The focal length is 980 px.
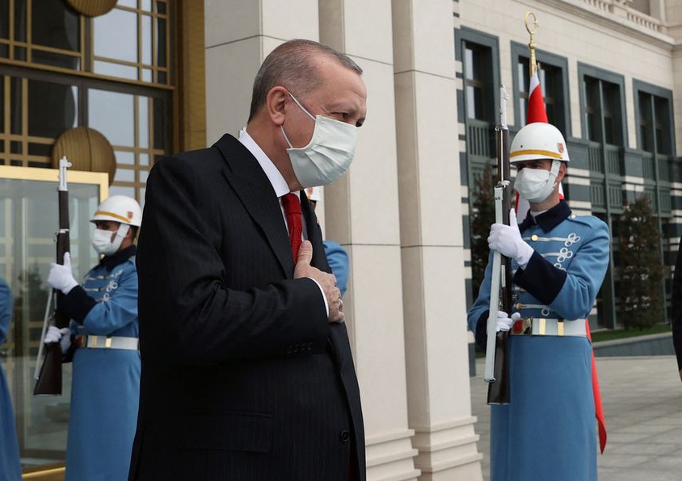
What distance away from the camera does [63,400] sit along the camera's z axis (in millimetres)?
9081

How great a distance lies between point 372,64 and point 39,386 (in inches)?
118

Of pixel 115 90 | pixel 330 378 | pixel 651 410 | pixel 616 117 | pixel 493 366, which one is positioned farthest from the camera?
pixel 616 117

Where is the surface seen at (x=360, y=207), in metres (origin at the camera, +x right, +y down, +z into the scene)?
(0.13, -0.22, 6.43)

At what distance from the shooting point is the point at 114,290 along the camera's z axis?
19.0ft

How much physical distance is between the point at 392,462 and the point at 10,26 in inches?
215

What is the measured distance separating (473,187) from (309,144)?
940 inches

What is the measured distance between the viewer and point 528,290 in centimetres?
418

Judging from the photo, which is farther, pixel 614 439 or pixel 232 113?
pixel 614 439

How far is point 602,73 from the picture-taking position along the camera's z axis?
102ft

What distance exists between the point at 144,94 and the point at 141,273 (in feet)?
26.7

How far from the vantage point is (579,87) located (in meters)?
29.9

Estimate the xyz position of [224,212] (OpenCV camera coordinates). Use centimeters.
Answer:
(-27, -6, 231)

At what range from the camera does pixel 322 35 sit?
6588mm

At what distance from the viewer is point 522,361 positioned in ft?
14.5

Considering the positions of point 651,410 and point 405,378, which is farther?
point 651,410

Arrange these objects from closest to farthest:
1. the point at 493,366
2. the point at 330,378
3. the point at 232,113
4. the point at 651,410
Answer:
the point at 330,378
the point at 493,366
the point at 232,113
the point at 651,410

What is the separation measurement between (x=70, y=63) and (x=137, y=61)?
0.74m

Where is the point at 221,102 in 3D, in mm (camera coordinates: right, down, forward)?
(-723, -835, 5962)

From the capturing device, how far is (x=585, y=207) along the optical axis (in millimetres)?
30390

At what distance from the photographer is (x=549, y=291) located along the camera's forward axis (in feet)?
13.6

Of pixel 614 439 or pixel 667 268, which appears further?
pixel 667 268

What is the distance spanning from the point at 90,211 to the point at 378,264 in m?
3.53
